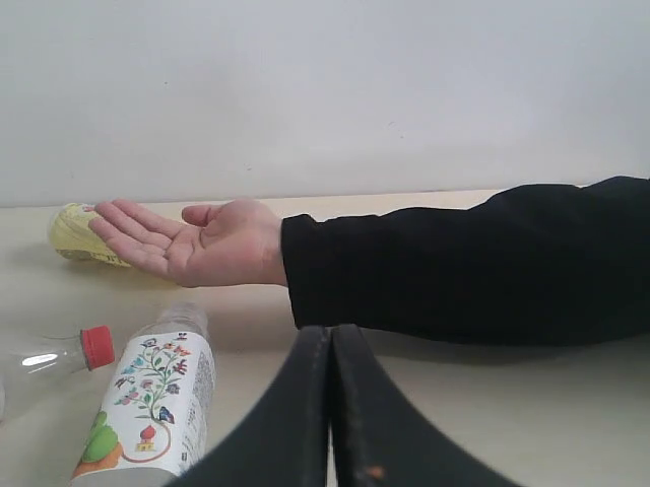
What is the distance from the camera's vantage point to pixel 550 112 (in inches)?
25.61

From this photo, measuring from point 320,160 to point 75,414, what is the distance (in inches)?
16.95

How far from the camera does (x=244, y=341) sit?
438mm

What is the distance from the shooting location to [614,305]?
331mm

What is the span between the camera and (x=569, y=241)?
33.0 cm

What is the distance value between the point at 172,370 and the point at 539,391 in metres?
0.26

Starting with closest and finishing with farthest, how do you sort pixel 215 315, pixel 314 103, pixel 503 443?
1. pixel 503 443
2. pixel 215 315
3. pixel 314 103

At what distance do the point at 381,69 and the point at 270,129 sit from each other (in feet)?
0.54

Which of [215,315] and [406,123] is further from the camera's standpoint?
[406,123]

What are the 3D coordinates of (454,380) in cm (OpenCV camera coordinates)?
(10.1, 12.1, 38.6)

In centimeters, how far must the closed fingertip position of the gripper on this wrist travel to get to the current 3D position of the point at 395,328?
25.5

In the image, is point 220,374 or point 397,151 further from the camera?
point 397,151

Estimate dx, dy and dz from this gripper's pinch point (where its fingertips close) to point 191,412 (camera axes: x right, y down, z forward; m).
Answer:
(-0.079, 0.078, 0.178)

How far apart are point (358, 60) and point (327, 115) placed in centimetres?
7.9

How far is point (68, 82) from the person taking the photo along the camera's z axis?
649 mm

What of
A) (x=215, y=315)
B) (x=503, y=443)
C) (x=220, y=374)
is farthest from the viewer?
(x=215, y=315)

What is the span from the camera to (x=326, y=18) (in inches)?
23.73

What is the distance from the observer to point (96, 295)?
51.3 centimetres

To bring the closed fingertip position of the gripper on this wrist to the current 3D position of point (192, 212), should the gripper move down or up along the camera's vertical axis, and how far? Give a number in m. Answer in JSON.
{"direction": "up", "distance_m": 0.044}

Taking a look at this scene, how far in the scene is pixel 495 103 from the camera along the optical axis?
647mm

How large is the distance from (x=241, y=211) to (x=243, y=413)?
154 mm

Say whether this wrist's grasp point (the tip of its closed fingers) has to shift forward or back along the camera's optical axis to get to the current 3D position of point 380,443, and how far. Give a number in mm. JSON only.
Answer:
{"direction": "back", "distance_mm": 50}

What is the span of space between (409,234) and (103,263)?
380mm

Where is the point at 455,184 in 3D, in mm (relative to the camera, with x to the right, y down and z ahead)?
(186, -56, 705)

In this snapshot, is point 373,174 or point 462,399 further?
point 373,174

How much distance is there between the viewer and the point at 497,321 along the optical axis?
34.6cm

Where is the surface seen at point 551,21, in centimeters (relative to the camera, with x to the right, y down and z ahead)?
(27.0, -23.8, 59.6)
